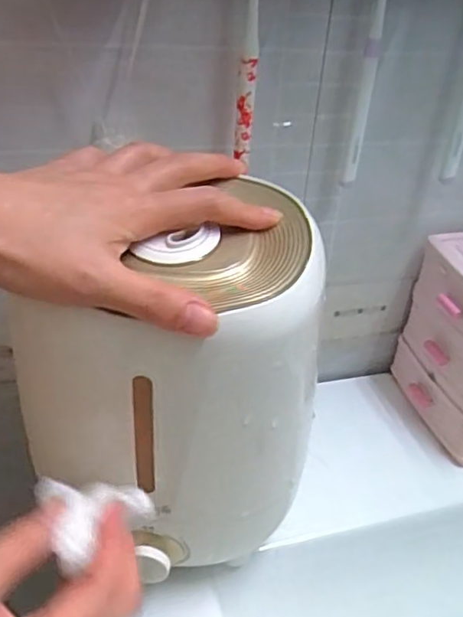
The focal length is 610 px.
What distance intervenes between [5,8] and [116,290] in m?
0.203

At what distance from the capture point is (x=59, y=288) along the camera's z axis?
27.2 cm

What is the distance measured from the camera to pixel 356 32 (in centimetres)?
40.9

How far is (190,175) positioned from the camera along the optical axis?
0.336 meters

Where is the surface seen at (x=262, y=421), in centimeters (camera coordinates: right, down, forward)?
(1.6, 5.8, 31.3)

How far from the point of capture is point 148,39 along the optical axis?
0.381 m

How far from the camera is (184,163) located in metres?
0.335

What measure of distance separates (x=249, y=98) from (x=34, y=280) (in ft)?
0.659

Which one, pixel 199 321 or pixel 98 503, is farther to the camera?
pixel 98 503

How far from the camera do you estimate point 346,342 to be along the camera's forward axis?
0.575 meters

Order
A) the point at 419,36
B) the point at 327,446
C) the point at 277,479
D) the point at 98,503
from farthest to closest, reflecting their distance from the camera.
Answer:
the point at 327,446, the point at 419,36, the point at 277,479, the point at 98,503

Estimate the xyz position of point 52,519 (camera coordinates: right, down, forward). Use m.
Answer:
(-0.086, 0.102, 0.298)

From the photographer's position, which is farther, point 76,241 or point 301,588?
point 301,588

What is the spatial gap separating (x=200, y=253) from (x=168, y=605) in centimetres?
23.0

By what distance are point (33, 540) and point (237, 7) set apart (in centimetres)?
32.1

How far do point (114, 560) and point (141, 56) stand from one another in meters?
0.290

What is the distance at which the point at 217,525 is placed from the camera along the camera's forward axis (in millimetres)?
362

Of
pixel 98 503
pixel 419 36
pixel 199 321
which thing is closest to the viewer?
pixel 199 321

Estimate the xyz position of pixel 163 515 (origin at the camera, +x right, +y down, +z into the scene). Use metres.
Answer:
(-0.039, 0.119, 0.349)

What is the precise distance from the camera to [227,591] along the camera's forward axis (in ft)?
1.396

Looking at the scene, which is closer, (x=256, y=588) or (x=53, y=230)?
(x=53, y=230)

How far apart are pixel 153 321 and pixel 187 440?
0.250 feet

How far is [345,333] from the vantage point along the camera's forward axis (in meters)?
0.568
